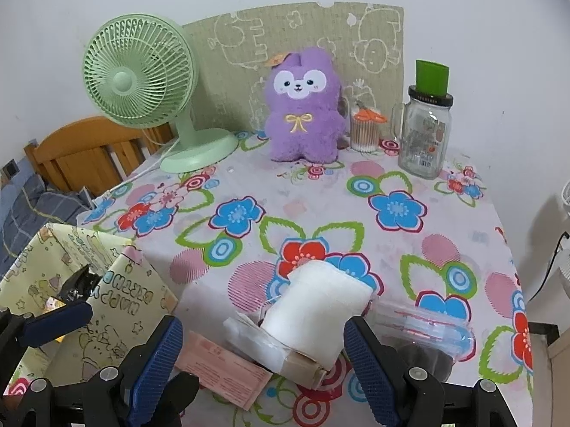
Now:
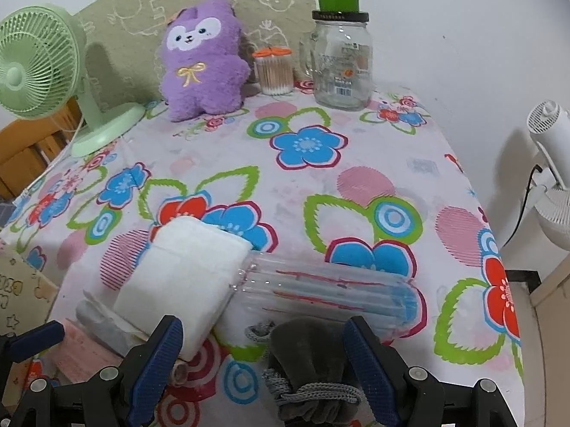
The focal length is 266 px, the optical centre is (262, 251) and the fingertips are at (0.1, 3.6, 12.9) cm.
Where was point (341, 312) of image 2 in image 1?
[430, 342]
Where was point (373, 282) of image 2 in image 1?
[448, 323]
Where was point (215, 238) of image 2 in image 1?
[346, 282]
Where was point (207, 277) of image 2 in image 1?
[345, 311]
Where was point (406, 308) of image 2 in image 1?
[465, 342]
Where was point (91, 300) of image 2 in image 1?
[242, 320]
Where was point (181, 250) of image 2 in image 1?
[323, 288]
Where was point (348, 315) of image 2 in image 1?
[434, 343]
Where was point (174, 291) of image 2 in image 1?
[320, 320]
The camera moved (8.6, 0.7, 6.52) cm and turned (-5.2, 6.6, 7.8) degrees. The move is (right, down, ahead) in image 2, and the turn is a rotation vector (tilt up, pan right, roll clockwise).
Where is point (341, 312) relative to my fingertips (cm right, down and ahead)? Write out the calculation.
In image 1: (430, 342)
Lens distortion: too large to triangulate
Estimated depth ~ 13.6 cm
Right of the camera ~ 4.3 cm
Down from the camera ~ 3.3 cm
From the fingertips = (right, down, depth) - fingertips = (4.3, 3.3, 13.6) - (0.1, 3.6, 12.9) = (4.2, -0.3, 0.7) cm
Between the fingers? maybe
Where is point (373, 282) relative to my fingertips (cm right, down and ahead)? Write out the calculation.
In image 1: (448, 323)
Lens distortion: too large to triangulate
Estimated depth ~ 14.1 cm
Right of the camera ~ 6.3 cm
Down from the camera ~ 1.8 cm
From the fingertips = (right, down, depth) - fingertips = (6.3, 1.8, 14.1) - (0.1, 3.6, 12.9) = (6.2, -1.8, 1.2) cm
Between the fingers? no
